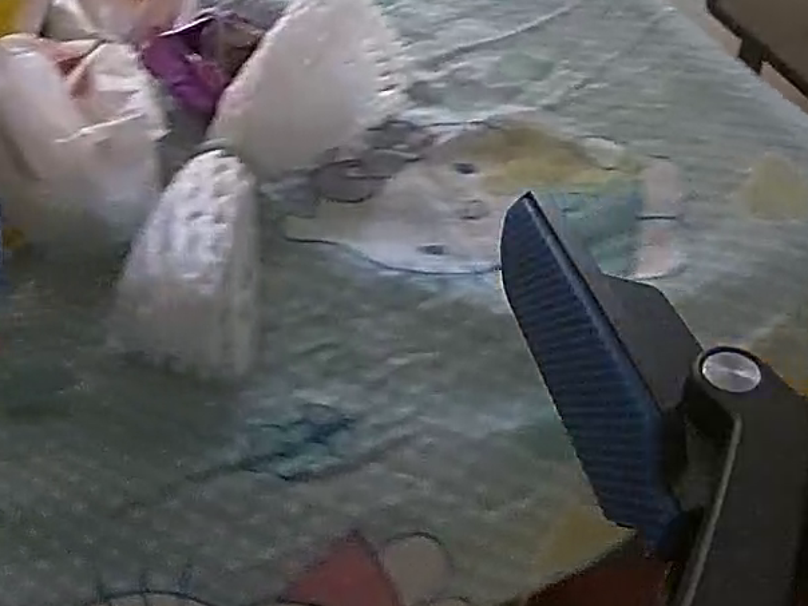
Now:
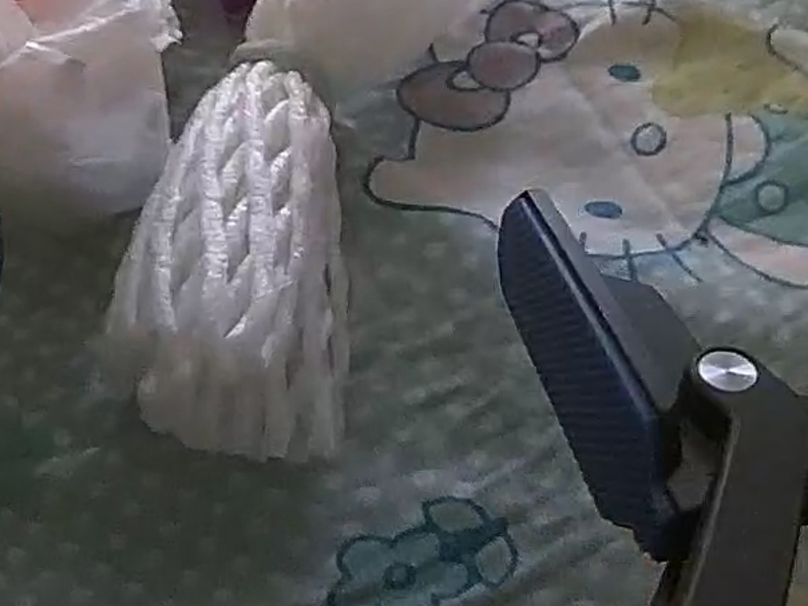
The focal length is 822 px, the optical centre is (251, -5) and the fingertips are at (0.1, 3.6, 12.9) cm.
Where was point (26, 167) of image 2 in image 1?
[78, 201]
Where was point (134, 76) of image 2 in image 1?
[140, 152]
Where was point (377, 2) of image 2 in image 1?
[291, 120]
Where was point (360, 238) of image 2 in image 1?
[270, 257]
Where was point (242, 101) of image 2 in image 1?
[201, 171]
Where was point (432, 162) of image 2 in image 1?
[324, 219]
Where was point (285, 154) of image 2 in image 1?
[223, 198]
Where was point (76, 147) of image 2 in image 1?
[107, 190]
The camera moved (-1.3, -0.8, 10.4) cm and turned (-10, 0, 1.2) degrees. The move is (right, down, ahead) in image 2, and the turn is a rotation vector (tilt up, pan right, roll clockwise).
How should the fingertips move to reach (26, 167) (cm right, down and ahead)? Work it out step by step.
Match in image 1: (78, 201)
Lens distortion: small
Without the rotation = (78, 201) rotated by (10, 0, -1.2) degrees = (86, 57)
Parallax in y = 57 - 167 = -110 px
Pixels from centre = 57 - (-5) = 62 px
Depth = (focal length * move down - pixels from centre * move ahead) / parallax = (822 * (-0.8) - 62 * 10.4) / (-110) = (-657.6 - 644.8) / (-110) = -1302.4 / (-110) = 11.8 cm
Right of the camera ≈ -3.4 cm
Down from the camera ≈ 2.6 cm
Offset = (right, down, depth) - fingertips = (-3.4, 2.6, 11.8) - (0.1, 3.6, 12.9) = (-3.5, -1.0, -1.1) cm
Between the fingers? maybe
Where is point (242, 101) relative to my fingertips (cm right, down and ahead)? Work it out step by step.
Match in image 1: (201, 171)
Lens distortion: small
Without the rotation = (201, 171) rotated by (10, 0, -1.2) degrees = (204, 26)
Parallax in y = 26 - 101 = -75 px
Pixels from centre = 26 - (-5) = 31 px
Depth = (focal length * move down - pixels from centre * move ahead) / parallax = (822 * (-0.8) - 31 * 10.4) / (-75) = (-657.6 - 322.4) / (-75) = -980 / (-75) = 13.1 cm
Right of the camera = (x - centre x) * depth / focal length = (242 - 251) * 13.1 / 822 = -0.1 cm
Down from the camera = (y - centre y) * depth / focal length = (101 - (-5)) * 13.1 / 822 = 1.7 cm
Offset = (right, down, depth) - fingertips = (-0.1, 1.7, 13.1) - (0.1, 3.6, 12.9) = (-0.2, -1.9, 0.2) cm
Between the fingers? no
